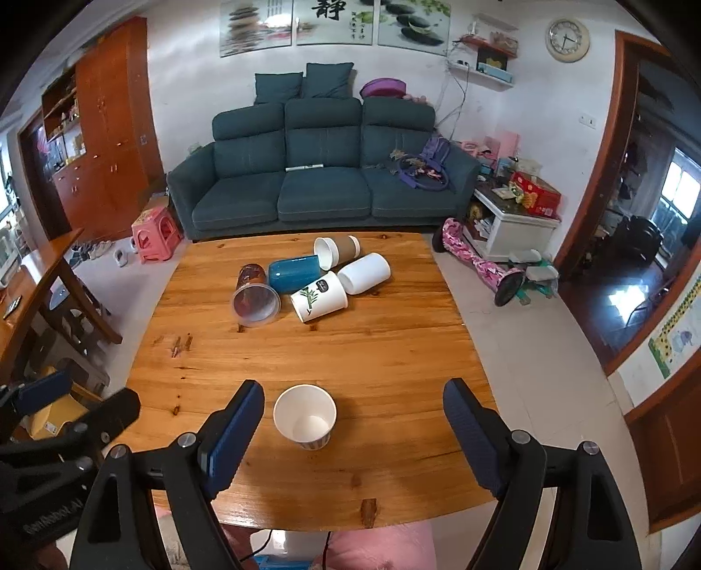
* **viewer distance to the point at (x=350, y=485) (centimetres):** 30
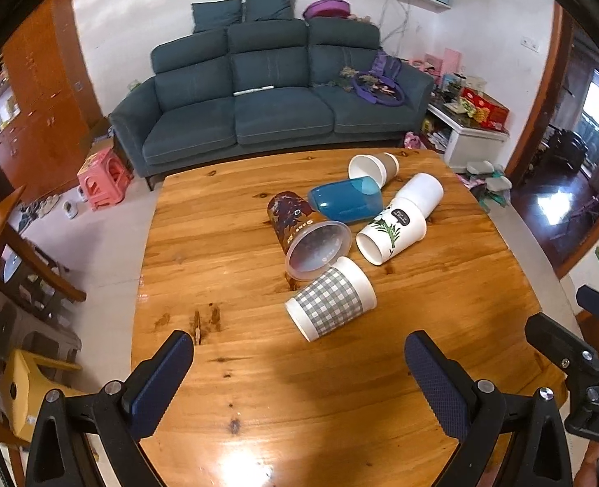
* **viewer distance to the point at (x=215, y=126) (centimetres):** 125
